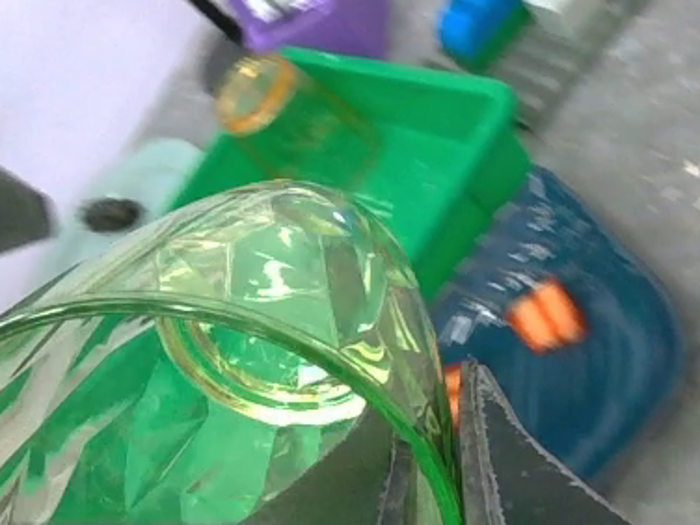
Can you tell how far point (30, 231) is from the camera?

Approximately 260 mm.

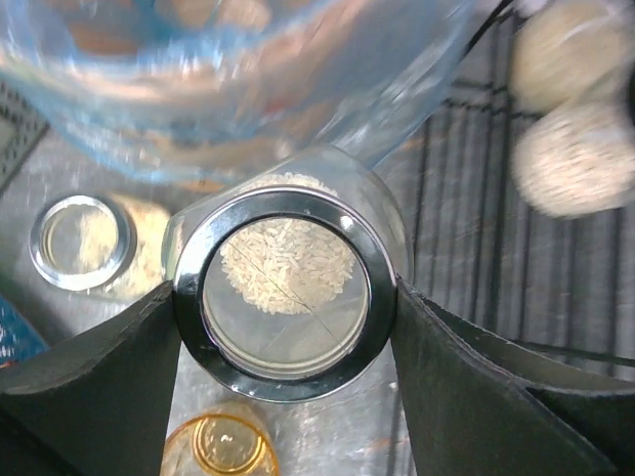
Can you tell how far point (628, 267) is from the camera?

Approximately 421 mm.

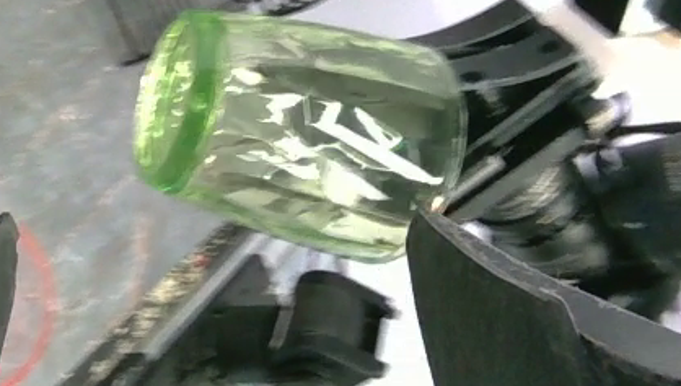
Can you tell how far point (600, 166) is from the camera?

Approximately 341 mm.

